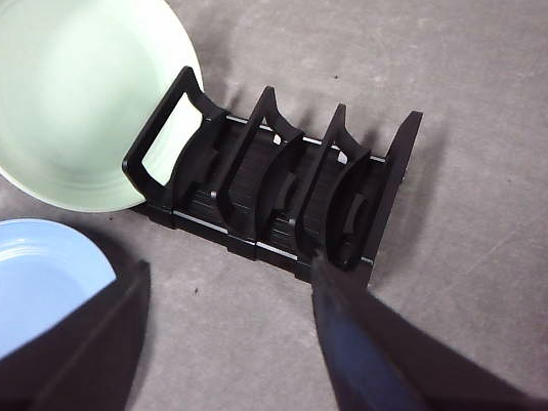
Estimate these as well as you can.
- To get the black slotted plastic dish rack near (278, 195) over to the pale green round plate near (69, 49), would it have to go right or left in the image?
- left
- In the image, should the blue plate near (7, 280) move up or down to reach the black slotted plastic dish rack near (278, 195)?
- up
- is the black slotted plastic dish rack near (278, 195) down or up from the pale green round plate near (69, 49) in the photo? one word answer
- down
